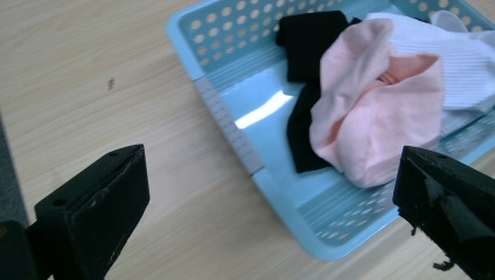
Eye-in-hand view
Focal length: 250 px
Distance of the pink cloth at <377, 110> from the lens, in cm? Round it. 22
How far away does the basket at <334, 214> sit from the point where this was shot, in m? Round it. 0.22
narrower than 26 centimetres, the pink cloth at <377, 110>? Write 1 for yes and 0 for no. 1
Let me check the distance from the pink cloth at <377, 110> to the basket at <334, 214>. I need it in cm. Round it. 10
